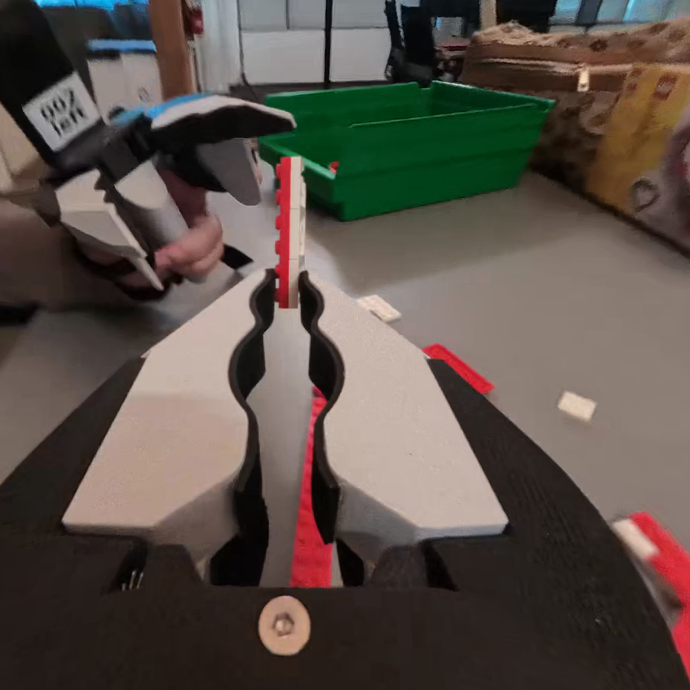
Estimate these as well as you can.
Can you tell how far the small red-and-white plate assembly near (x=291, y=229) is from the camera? Close to 14.2 cm.
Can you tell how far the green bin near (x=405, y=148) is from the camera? Close to 46.6 cm.
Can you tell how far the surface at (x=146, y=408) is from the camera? Close to 8.1 cm.
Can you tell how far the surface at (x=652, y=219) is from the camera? Close to 50.0 cm.
